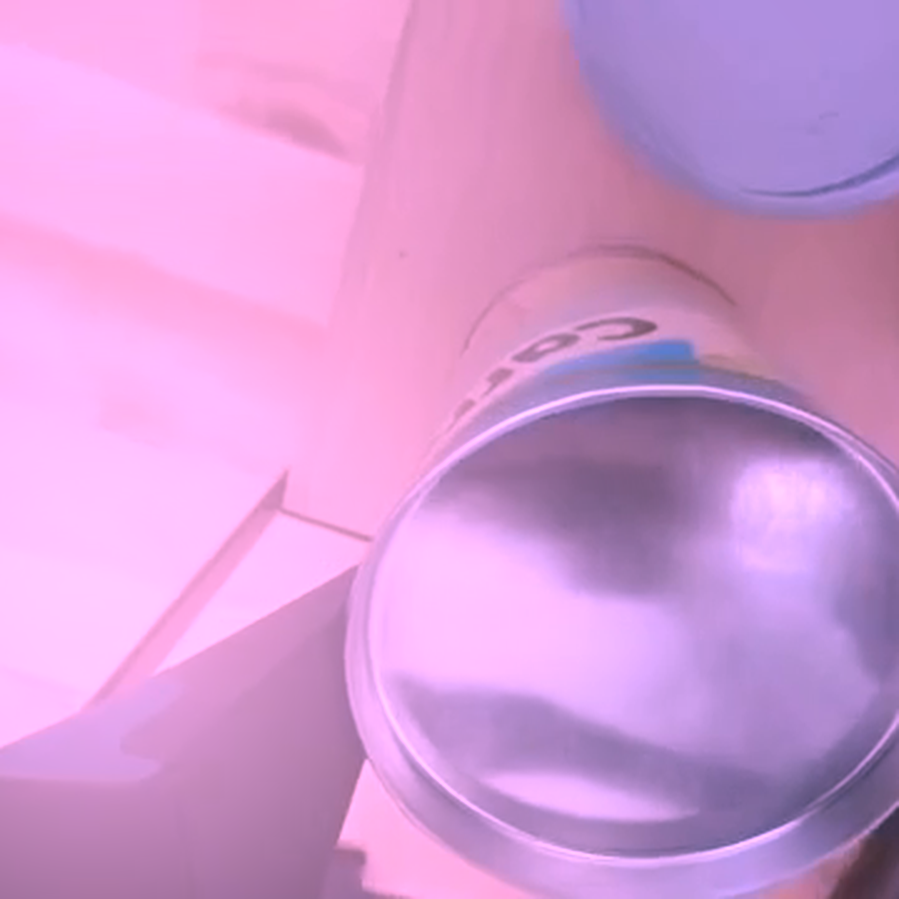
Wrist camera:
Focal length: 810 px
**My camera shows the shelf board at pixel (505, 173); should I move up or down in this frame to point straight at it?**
up

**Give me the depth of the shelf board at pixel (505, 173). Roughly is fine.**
roughly 165 mm

